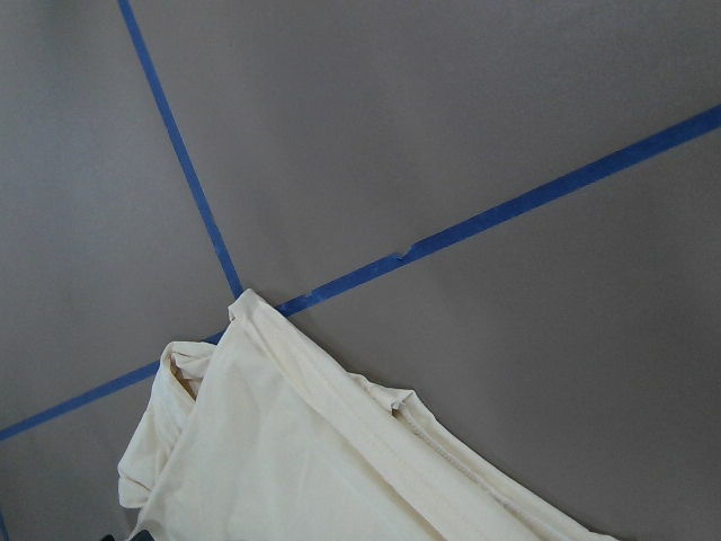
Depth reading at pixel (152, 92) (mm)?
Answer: approximately 396 mm
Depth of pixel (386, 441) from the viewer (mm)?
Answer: approximately 334 mm
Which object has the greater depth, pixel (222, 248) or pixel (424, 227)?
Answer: pixel (222, 248)
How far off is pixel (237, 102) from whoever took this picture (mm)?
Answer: approximately 365 mm
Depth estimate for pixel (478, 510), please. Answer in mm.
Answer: approximately 314 mm
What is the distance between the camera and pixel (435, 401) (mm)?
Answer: approximately 319 mm
